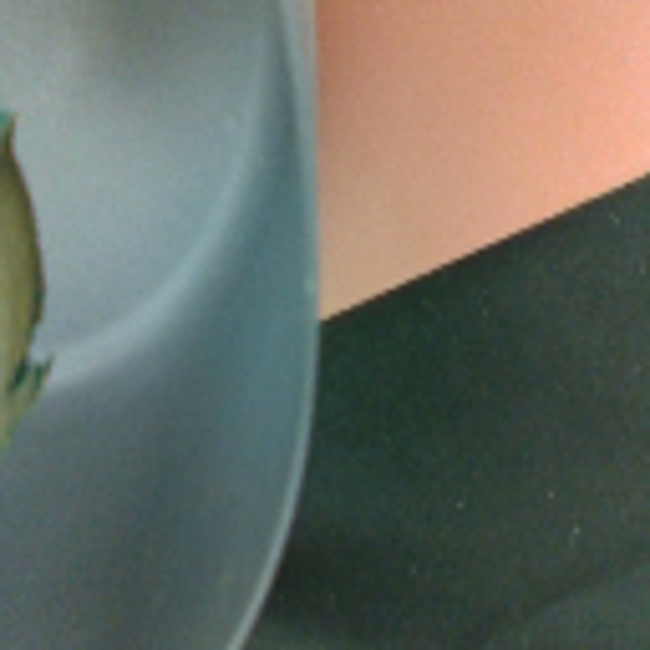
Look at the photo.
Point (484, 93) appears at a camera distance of 9.6 centimeters.
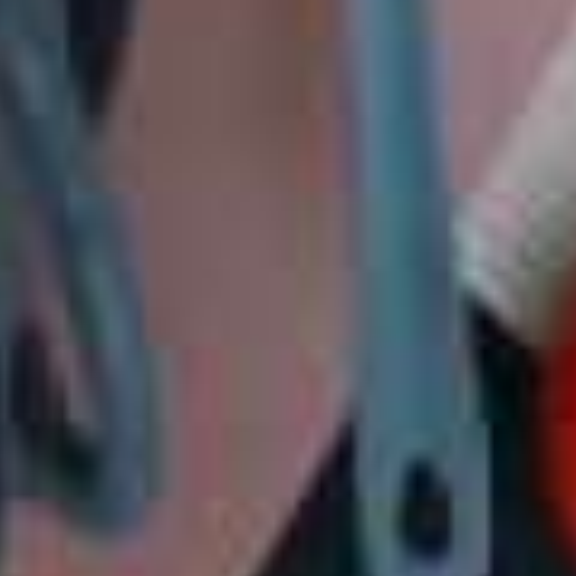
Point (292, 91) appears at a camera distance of 18.9 centimeters.
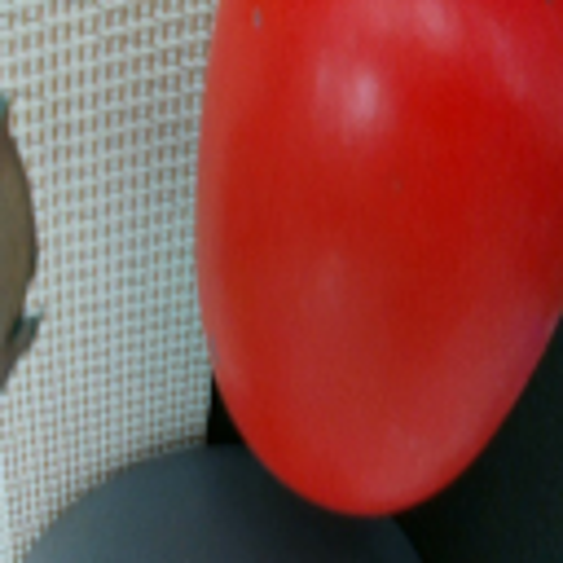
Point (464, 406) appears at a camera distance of 6.1 centimeters.
